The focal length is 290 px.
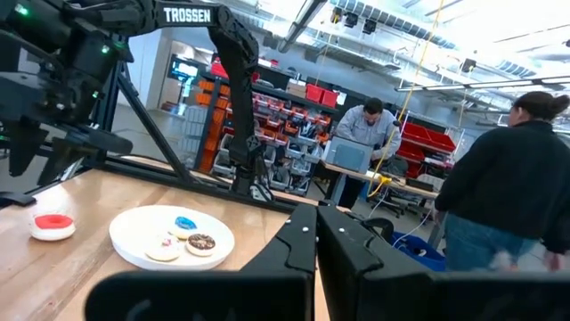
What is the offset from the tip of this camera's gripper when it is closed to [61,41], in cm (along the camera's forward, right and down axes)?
(21.4, -26.5, -15.5)

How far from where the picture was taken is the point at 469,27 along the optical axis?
360.4cm

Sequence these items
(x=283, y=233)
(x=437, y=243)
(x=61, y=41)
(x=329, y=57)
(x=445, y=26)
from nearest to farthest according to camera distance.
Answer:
(x=283, y=233)
(x=61, y=41)
(x=437, y=243)
(x=445, y=26)
(x=329, y=57)

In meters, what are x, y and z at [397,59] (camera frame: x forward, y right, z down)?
(4.396, 1.711, -1.570)

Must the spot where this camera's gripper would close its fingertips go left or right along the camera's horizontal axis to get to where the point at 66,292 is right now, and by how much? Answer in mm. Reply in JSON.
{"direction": "left", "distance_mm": 256}

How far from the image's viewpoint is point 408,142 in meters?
3.479

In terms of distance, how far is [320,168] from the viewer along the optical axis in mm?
2469

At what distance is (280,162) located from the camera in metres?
2.363

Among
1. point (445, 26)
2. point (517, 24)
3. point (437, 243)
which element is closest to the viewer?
point (437, 243)

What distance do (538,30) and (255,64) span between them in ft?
13.668

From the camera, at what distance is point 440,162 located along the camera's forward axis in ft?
11.541

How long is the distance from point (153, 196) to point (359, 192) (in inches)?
87.11

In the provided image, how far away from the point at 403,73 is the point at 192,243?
16.041 feet

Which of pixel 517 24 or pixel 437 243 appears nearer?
pixel 437 243

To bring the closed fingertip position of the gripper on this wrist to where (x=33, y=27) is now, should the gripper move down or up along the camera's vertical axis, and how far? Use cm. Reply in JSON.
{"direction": "up", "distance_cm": 16.0}

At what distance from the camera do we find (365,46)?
435.3 cm

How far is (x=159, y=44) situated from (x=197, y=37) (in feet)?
1.871

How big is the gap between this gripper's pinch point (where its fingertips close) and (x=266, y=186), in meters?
0.678

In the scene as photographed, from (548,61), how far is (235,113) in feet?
15.570

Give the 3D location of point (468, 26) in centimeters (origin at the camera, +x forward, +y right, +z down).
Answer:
(358.2, 229.8, -170.1)

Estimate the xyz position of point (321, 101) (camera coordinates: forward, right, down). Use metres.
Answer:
(2.286, 0.283, -0.479)

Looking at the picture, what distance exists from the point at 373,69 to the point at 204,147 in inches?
130.33

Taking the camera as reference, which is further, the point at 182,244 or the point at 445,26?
the point at 445,26

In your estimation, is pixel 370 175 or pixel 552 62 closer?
pixel 370 175

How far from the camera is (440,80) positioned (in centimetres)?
460.5

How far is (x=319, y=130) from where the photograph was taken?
2302 mm

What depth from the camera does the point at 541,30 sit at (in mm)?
3257
